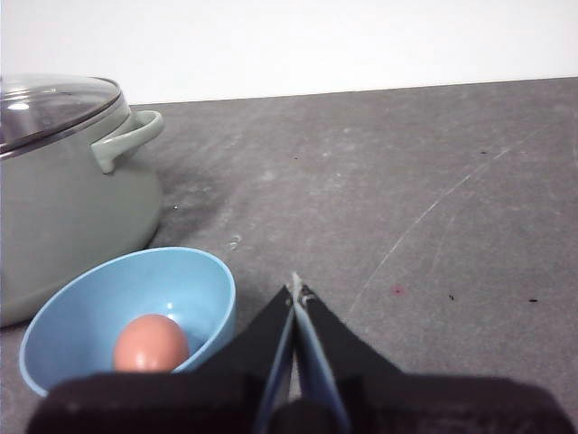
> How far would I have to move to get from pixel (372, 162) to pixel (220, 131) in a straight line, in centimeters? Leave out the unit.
27.4
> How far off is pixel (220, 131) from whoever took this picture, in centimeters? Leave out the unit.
64.9
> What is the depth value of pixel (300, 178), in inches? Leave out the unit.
18.9
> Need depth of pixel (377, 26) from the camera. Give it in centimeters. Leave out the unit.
68.3
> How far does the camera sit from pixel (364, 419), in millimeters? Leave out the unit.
58
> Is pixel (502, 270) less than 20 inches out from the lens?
yes
